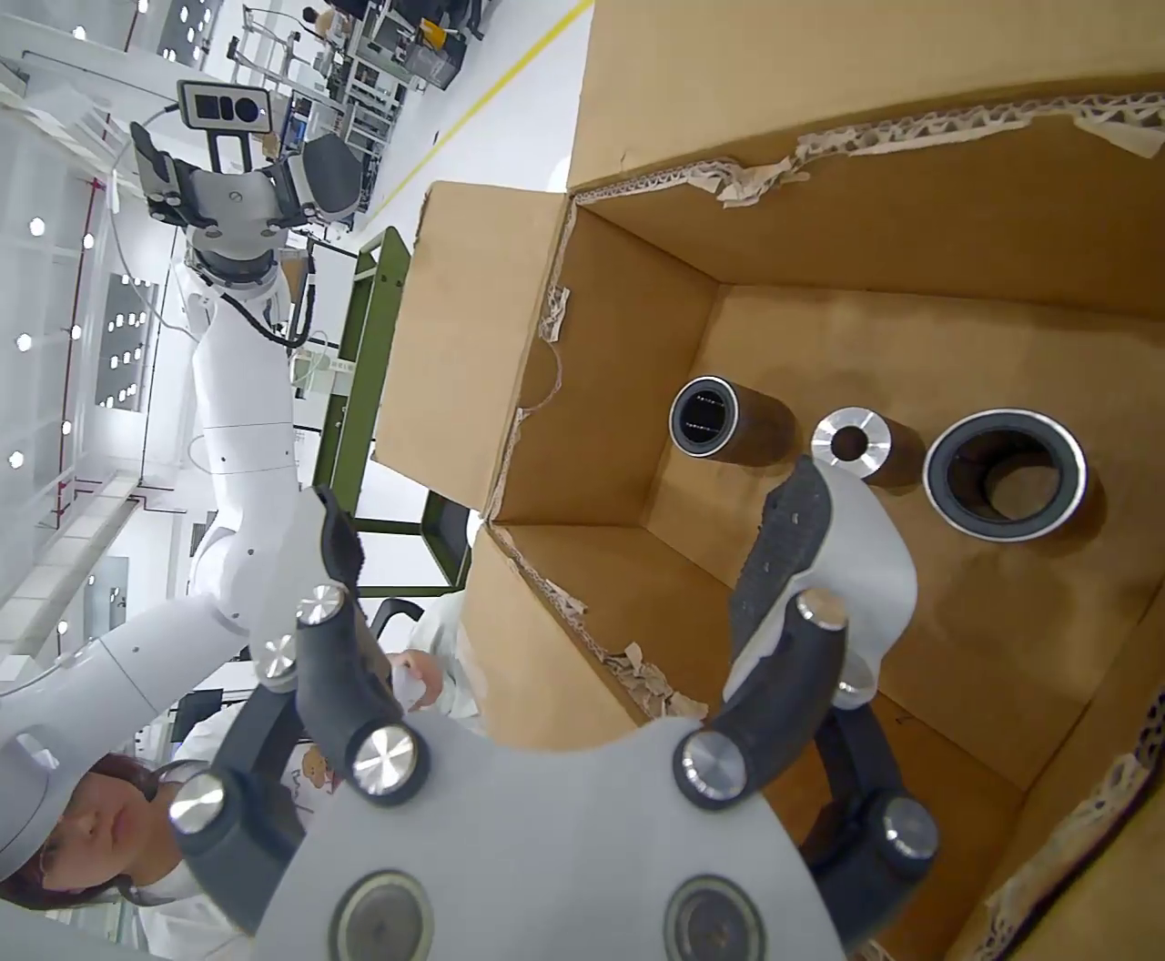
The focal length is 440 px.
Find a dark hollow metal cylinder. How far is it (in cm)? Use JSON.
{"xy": [734, 415], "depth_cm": 25.2}
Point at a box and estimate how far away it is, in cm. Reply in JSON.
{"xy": [907, 211], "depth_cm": 15.5}
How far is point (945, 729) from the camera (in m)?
0.204
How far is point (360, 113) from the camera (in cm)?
402.3
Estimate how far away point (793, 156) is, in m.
0.154
